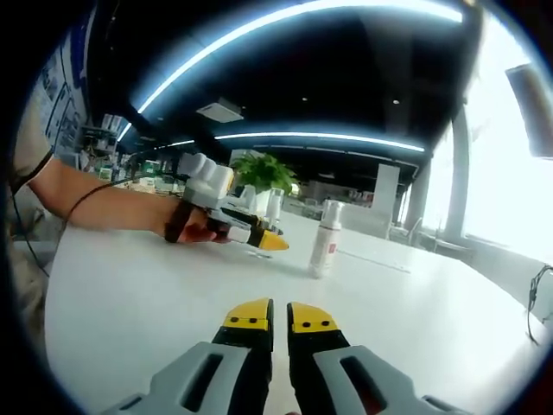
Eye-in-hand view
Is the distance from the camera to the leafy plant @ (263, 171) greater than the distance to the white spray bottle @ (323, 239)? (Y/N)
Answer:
Y
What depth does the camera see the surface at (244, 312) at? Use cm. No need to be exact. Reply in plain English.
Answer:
Looking through the camera, the surface at (244, 312) is about 9cm away.
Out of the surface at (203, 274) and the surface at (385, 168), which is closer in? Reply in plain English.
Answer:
In the depth comparison of the surface at (203, 274) and the surface at (385, 168), the closer one is the surface at (203, 274).
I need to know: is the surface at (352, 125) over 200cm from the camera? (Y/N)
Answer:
Y
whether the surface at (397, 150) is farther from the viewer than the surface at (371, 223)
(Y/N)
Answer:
Y
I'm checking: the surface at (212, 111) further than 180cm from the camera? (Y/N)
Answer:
Y
